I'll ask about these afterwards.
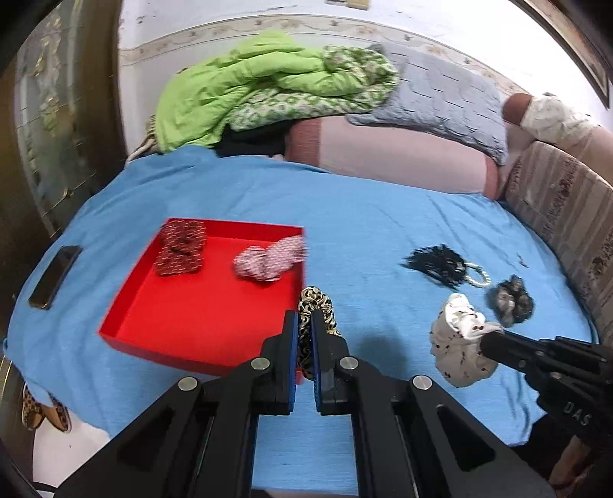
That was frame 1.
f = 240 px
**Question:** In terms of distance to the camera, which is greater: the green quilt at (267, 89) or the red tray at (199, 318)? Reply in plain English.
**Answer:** Of the two, the green quilt at (267, 89) and the red tray at (199, 318), the farther is the green quilt.

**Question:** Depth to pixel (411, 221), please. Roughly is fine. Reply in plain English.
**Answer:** The distance from the camera to pixel (411, 221) comes out to 491 mm.

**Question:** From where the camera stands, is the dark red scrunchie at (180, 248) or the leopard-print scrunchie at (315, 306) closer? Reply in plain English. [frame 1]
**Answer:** Out of the dark red scrunchie at (180, 248) and the leopard-print scrunchie at (315, 306), closest to the camera is the leopard-print scrunchie.

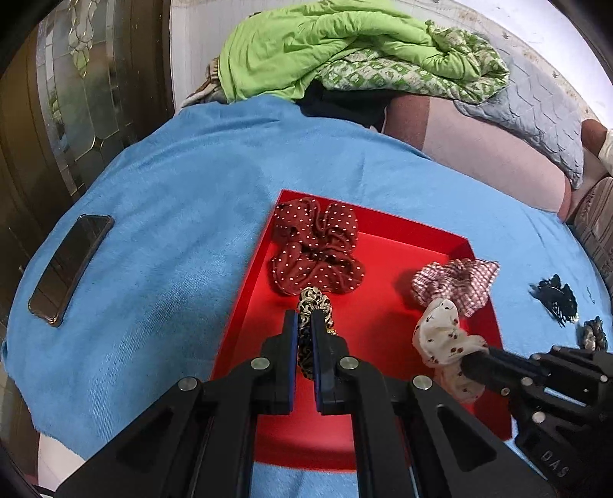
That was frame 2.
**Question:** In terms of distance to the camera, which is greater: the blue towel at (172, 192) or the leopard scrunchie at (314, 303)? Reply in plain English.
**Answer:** When the blue towel at (172, 192) and the leopard scrunchie at (314, 303) are compared by camera distance, the farther is the blue towel.

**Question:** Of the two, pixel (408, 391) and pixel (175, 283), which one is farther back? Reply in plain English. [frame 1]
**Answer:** Of pixel (408, 391) and pixel (175, 283), the one with the larger depth is pixel (175, 283).

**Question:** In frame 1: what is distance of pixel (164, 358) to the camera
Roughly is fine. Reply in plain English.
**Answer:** The camera sees pixel (164, 358) at a depth of 192 mm.

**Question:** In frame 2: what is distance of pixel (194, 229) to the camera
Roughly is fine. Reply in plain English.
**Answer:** From the lens, pixel (194, 229) is about 236 mm away.

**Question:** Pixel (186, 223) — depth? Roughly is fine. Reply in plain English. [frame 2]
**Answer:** In camera coordinates, pixel (186, 223) has a depth of 242 mm.

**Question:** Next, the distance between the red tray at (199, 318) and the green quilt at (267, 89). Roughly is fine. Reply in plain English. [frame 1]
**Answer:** The green quilt at (267, 89) lies at a distance from the red tray at (199, 318) of about 726 mm.

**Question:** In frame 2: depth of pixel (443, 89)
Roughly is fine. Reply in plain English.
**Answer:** The camera is separated from pixel (443, 89) by 416 mm.

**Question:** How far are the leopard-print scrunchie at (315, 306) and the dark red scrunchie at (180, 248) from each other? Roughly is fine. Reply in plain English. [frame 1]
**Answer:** Between the leopard-print scrunchie at (315, 306) and the dark red scrunchie at (180, 248), the distance is 263 mm.

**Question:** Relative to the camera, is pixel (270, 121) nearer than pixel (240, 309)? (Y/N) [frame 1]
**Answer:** N

